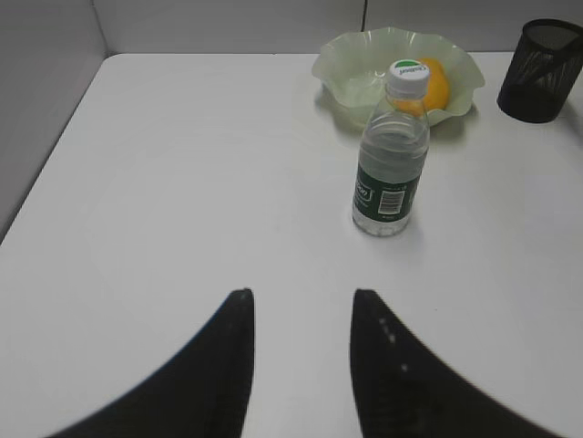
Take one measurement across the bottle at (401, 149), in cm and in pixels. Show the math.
Actual size: about 5.5 cm
Edges: (361, 139), (425, 155)
Size in pixels = sqrt((425 - 361)^2 + (155 - 139)^2) = 66 px
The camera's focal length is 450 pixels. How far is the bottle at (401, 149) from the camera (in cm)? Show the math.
Depth = focal length * actual size / size in pixels = 450 * 5.5 / 66 = 37.5 cm
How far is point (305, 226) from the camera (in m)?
0.456
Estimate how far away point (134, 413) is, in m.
0.066
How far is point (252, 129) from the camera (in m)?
0.570
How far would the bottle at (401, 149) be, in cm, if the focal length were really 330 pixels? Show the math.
Depth = focal length * actual size / size in pixels = 330 * 5.5 / 66 = 27.5 cm
